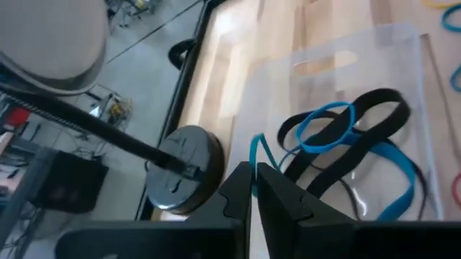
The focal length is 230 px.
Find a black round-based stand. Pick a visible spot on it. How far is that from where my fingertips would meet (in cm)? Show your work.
Where the fingertips would meet: at (254, 172), depth: about 11.0 cm
Black round-based stand: at (180, 191), depth: about 29.8 cm
Forward = object depth - fingertip depth = 29.8 - 11.0 = 18.8 cm
Right of the fingertips: about -7.7 cm
Down from the fingertips: about 5.7 cm
Total distance = sqrt(forward^2 + right^2 + down^2) = sqrt(18.8^2 + (-7.7)^2 + 5.7^2) = 21.1 cm
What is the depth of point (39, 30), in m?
0.128
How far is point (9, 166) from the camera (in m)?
2.824
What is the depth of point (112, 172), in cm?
234.8
